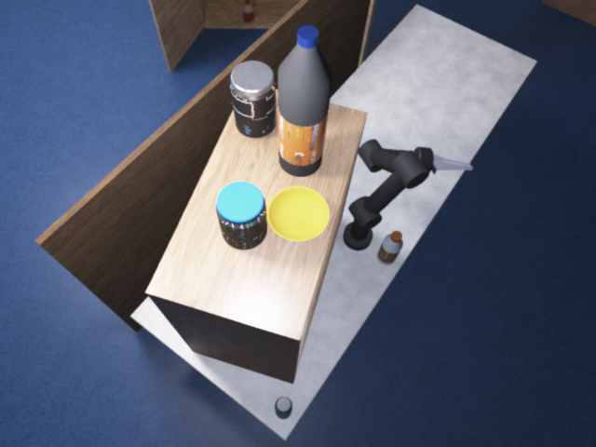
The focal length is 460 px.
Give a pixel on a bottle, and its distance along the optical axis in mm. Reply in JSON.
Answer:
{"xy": [390, 248], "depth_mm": 1268}

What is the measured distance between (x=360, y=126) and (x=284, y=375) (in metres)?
0.616

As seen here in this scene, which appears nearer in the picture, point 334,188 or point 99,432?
point 334,188

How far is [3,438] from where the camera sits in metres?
1.697

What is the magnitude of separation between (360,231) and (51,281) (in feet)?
4.668

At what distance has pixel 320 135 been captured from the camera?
826 mm

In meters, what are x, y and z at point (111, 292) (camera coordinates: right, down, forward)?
(-0.623, 0.231, 1.542)

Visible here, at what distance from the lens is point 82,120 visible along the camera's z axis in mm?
2380

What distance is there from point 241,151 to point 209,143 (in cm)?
64.2

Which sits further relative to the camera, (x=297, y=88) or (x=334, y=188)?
(x=334, y=188)

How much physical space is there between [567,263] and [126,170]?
191.2 centimetres

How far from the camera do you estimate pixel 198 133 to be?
57.34 inches

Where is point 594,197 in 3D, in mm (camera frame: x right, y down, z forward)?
(1450, -125, 2261)

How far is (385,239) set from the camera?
128.1 centimetres

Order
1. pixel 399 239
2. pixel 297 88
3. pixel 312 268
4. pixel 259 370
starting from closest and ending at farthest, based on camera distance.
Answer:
pixel 297 88, pixel 312 268, pixel 259 370, pixel 399 239

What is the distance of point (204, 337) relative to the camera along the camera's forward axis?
39.36 inches

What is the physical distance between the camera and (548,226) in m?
2.178

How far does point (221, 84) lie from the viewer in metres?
1.410

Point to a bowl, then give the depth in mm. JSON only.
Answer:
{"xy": [298, 213], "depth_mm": 877}
